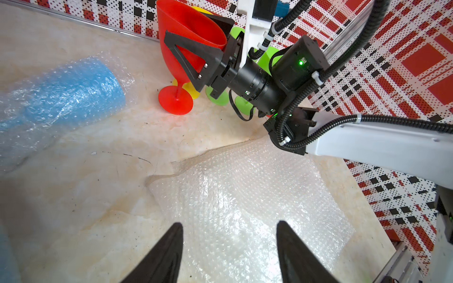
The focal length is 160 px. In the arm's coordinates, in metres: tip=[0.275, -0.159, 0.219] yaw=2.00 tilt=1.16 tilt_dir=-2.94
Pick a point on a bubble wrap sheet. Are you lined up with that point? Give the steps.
Bubble wrap sheet: at (249, 185)
Spot straight below the gripper: (167, 251)
Offset right in the picture ~ 0.151 m
Offset up in the picture ~ 0.121 m
Picture right, in the arm's axes = (cos(yaw), sin(yaw)) = (cos(2.00), sin(2.00)) = (-0.416, 0.909)
Picture up, in the arm's axes = (-sin(yaw), cos(yaw)) = (-0.909, -0.416)
Move = offset right * picture right + offset up * picture up = 0.151 * (-0.416, 0.909) + 0.121 * (-0.909, -0.416) = (-0.173, 0.087) m
Target = tip + move = (0.275, -0.159) + (-0.173, 0.087) = (0.102, -0.072) m
Length of the move = sqrt((-0.173)**2 + 0.087**2) = 0.194 m
Lined up (within 0.02 m)? 0.194 >= 0.02, so no
